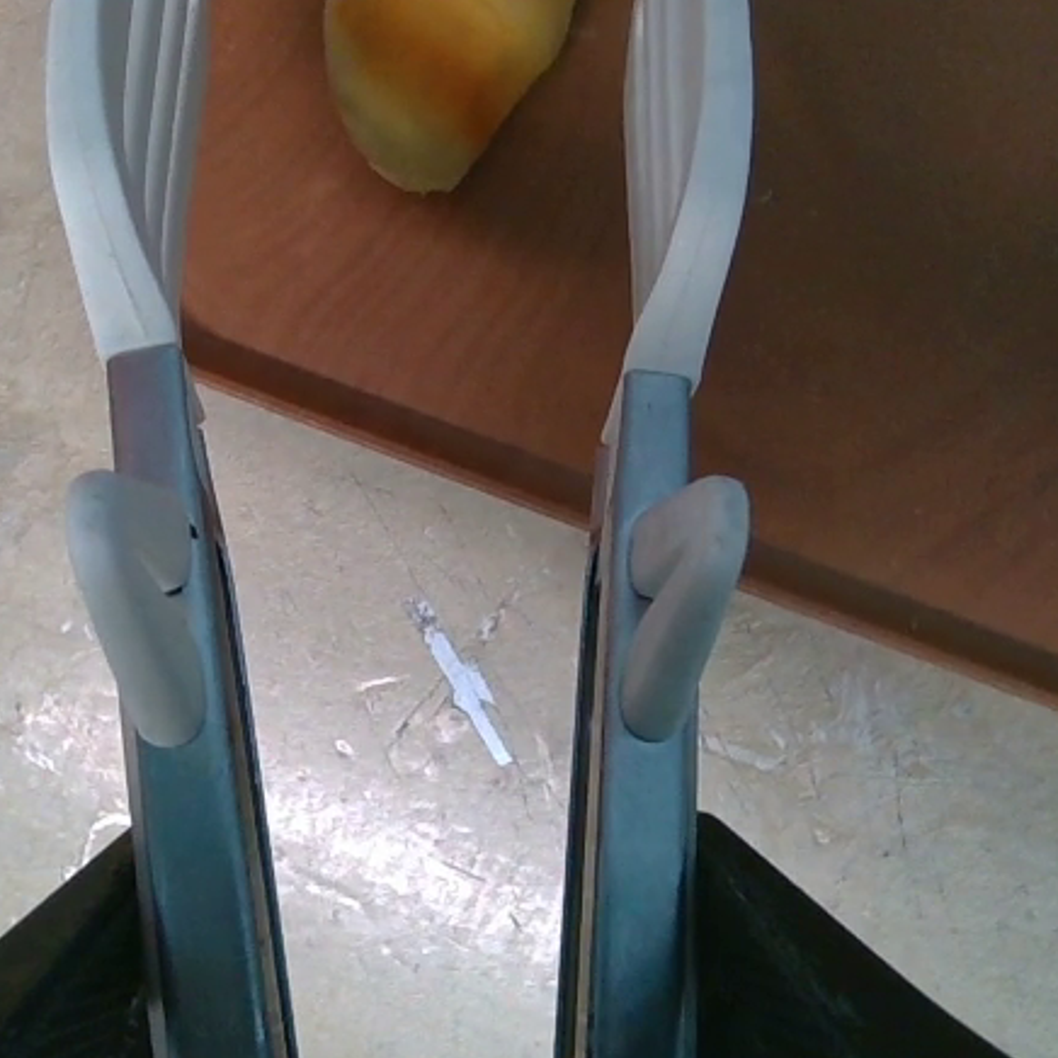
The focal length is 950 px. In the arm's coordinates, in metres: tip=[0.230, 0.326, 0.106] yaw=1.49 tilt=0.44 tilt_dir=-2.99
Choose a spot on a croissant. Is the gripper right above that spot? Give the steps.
Croissant: pixel (435, 47)
Going straight down, the gripper lands at: (481, 673)
Gap right in the image ≈ -0.005 m
Gap up in the image ≈ 0.111 m
Image right, in the arm's axes = (cos(yaw), sin(yaw)) = (cos(1.49), sin(1.49)) = (0.081, 0.997)
Image up, in the arm's axes = (-sin(yaw), cos(yaw)) = (-0.997, 0.081)
Move = gap right · image right + gap up · image up = -0.005 · (0.081, 0.997) + 0.111 · (-0.997, 0.081) = (-0.111, 0.004) m
New position = tip + move = (0.230, 0.326) + (-0.111, 0.004) = (0.119, 0.330) m
Length of the move = √((-0.111)² + 0.004²) = 0.111 m
Lined up (within 0.02 m)? 0.111 ≥ 0.02, so no
